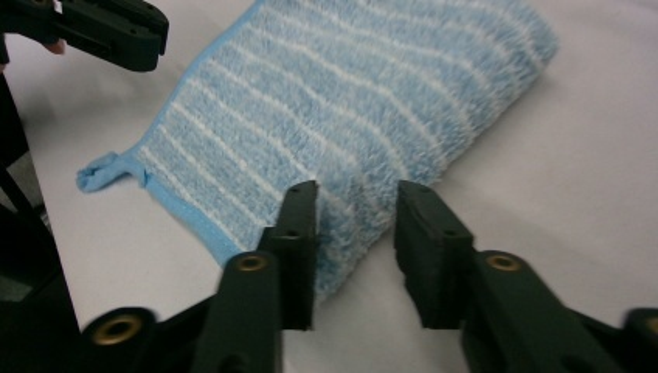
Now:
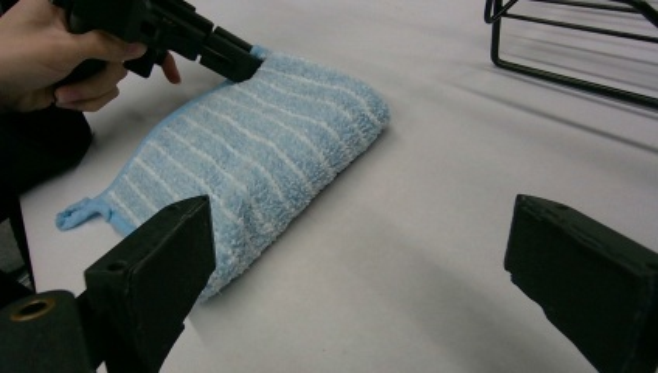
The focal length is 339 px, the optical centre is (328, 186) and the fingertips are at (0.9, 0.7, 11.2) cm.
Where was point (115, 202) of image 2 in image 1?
[151, 163]
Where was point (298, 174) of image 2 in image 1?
[430, 142]
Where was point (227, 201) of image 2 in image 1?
[328, 179]
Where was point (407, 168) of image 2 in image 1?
[579, 133]
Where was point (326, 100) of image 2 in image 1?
[466, 25]
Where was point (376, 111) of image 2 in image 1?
[542, 47]
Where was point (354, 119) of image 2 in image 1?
[509, 59]
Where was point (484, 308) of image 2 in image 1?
out of view
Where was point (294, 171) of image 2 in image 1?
[423, 137]
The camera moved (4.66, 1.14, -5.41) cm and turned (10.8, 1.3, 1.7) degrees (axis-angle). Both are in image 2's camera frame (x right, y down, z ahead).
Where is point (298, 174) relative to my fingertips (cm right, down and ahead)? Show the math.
In image 1: (430, 142)
Lens distortion: small
With the camera's turn undone = (430, 142) rotated by (-10.8, -1.3, -1.7) degrees = (421, 203)
Parallax in x = 421 - 298 = 123 px
Pixels from centre = 421 - 328 = 93 px
Depth = (focal length · move right - pixels from centre · move ahead) / parallax = (339 · 4.66 - 93 · (-5.41)) / 123 = (1579.74 - (-503.13)) / 123 = 2082.87 / 123 = 16.9 cm
Right of the camera = (x - centre x) · depth / focal length = (298 - 328) · 16.9 / 339 = -1.5 cm
Down from the camera = (y - centre y) · depth / focal length = (174 - 186) · 16.9 / 339 = -0.6 cm
Offset = (right, down, depth) - fingertips = (-1.5, -0.6, 16.9) - (0.9, 0.7, 11.2) = (-2.4, -1.3, 5.7) cm
Is that point where the fingertips would close? no
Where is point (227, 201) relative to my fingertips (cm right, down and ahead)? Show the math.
In image 1: (328, 179)
Lens distortion: small
With the camera's turn undone = (328, 179) rotated by (-10.8, -1.3, -1.7) degrees = (321, 244)
Parallax in x = 321 - 227 = 94 px
Pixels from centre = 321 - 328 = -7 px
Depth = (focal length · move right - pixels from centre · move ahead) / parallax = (339 · 4.66 - (-7) · (-5.41)) / 94 = (1579.74 - 37.87) / 94 = 1541.87 / 94 = 16.4 cm
Right of the camera = (x - centre x) · depth / focal length = (227 - 328) · 16.4 / 339 = -4.9 cm
Down from the camera = (y - centre y) · depth / focal length = (201 - 186) · 16.4 / 339 = 0.7 cm
Offset = (right, down, depth) - fingertips = (-4.9, 0.7, 16.4) - (0.9, 0.7, 11.2) = (-5.8, 0.0, 5.2) cm
Is that point where the fingertips would close? no
